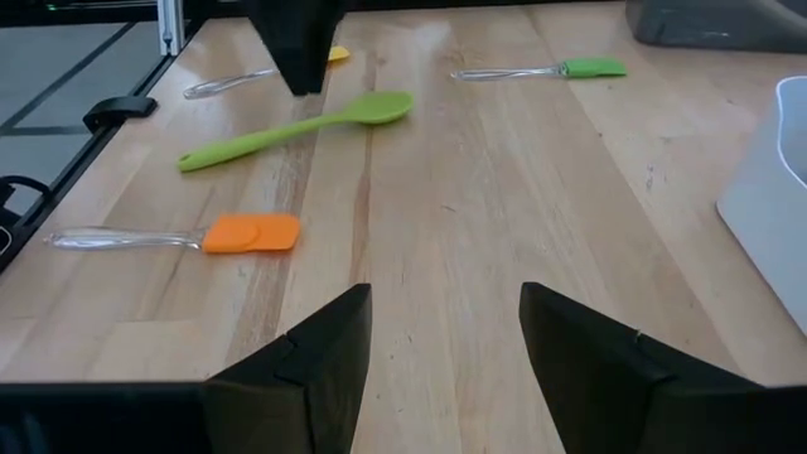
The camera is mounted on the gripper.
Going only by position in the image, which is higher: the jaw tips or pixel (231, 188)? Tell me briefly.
Pixel (231, 188) is higher in the image.
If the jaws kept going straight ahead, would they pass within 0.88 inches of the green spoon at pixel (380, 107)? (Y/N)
N
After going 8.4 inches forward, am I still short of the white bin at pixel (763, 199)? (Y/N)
N
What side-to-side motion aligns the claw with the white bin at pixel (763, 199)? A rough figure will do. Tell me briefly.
About 7 inches to the right, I think.
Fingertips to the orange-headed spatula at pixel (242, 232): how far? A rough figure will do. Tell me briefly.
The fingertips are 8 inches from the orange-headed spatula at pixel (242, 232).
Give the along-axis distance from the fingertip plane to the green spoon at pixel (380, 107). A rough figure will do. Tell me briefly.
Something like 11 inches.
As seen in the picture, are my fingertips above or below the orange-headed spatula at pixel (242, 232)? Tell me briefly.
In the picture, the fingertips are below the orange-headed spatula at pixel (242, 232).
